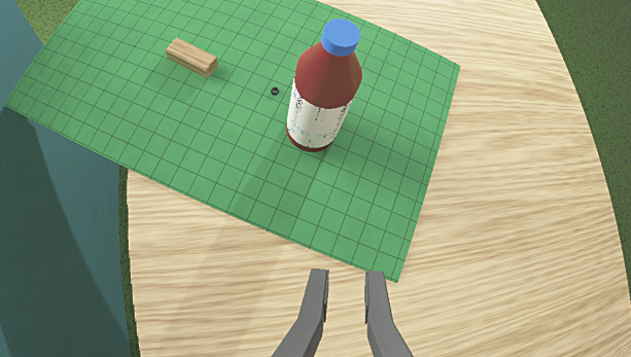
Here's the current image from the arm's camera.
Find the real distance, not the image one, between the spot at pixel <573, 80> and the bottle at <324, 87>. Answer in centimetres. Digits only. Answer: 199.3
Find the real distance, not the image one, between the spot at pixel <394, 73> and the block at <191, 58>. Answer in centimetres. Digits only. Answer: 27.7
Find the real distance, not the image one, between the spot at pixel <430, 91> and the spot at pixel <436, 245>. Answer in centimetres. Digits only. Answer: 22.1
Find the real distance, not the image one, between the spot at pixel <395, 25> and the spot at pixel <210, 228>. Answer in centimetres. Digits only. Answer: 40.4
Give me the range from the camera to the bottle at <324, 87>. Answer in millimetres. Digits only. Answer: 325
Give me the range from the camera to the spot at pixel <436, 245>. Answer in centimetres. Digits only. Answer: 44.4
